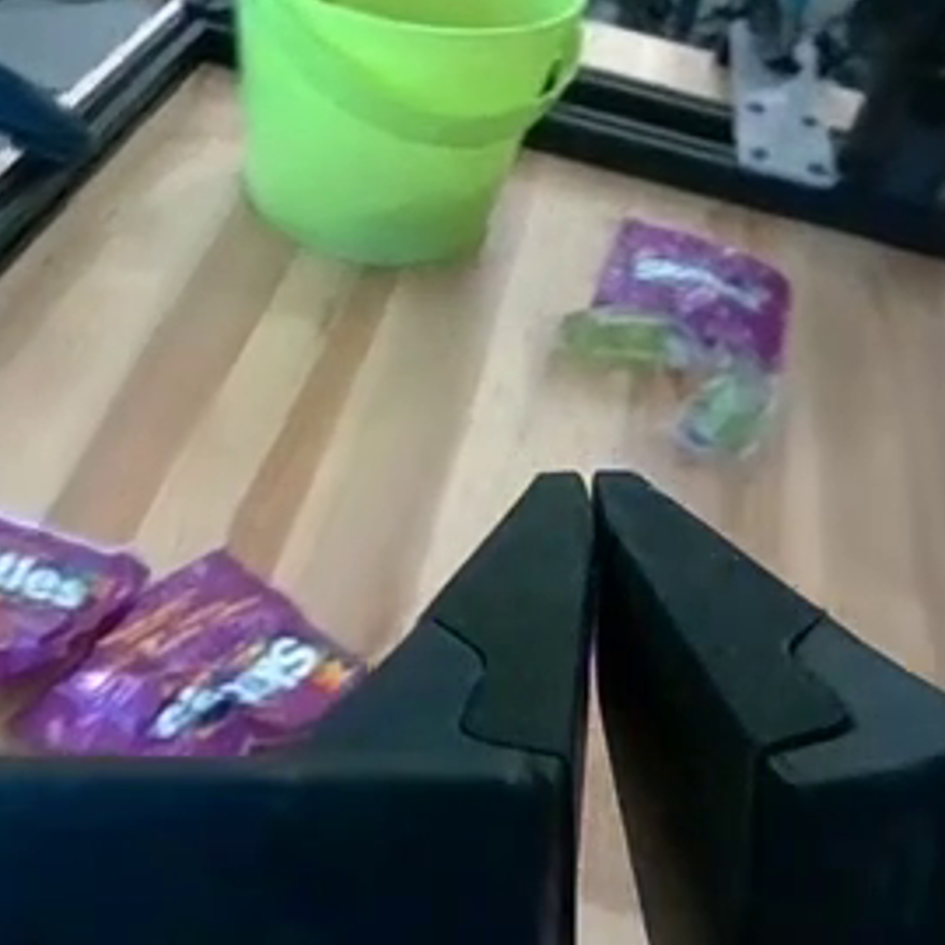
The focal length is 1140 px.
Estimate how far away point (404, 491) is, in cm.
38.4
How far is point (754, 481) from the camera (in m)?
0.422
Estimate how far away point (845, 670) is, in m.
0.067
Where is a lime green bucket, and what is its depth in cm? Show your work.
Position in the image: (365, 187)
Opposite edges: (243, 75), (572, 75)
Size in the image = 572 - 243 = 329 px
Real size ≈ 12.9 cm
Depth = focal length · real size / size in the image = 1140 · 12.9 / 329 = 44.7 cm
